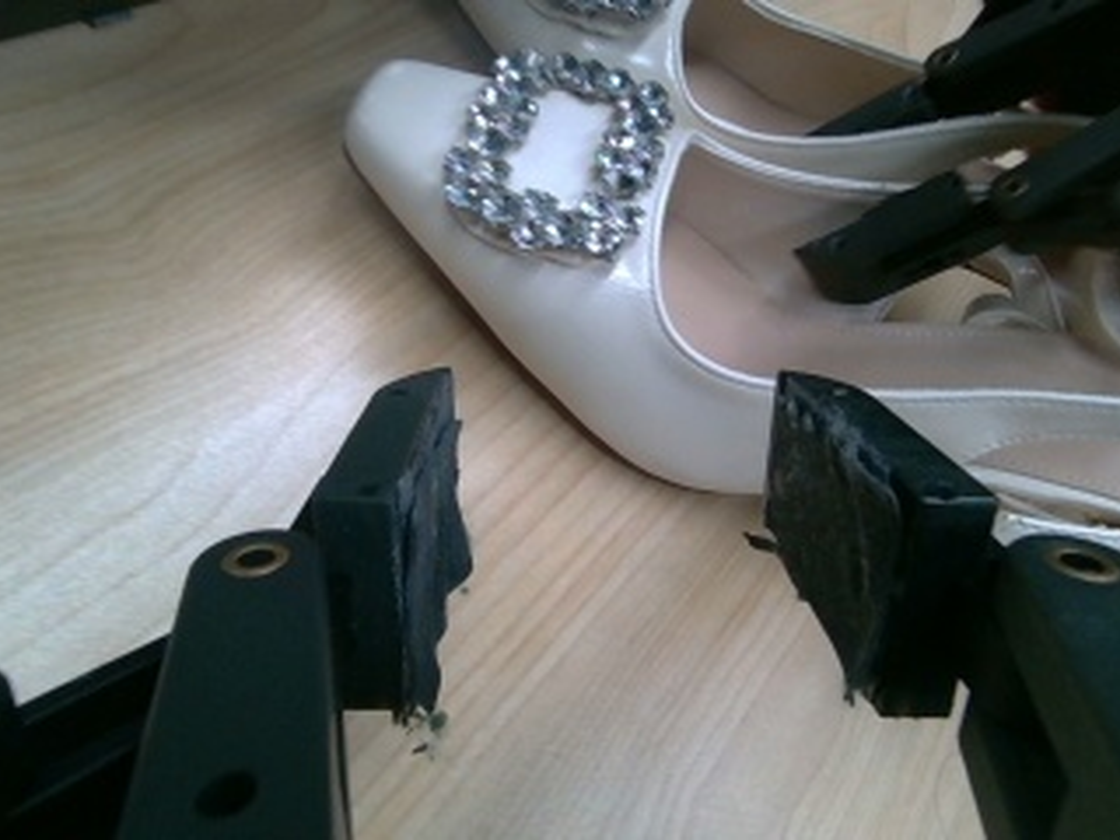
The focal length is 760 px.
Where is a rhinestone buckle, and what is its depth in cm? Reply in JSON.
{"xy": [509, 215], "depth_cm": 15.1}
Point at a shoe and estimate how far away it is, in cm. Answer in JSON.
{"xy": [638, 288], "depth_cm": 15.5}
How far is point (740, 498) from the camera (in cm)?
19.8
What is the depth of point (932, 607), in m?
0.075
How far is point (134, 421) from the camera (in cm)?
14.1
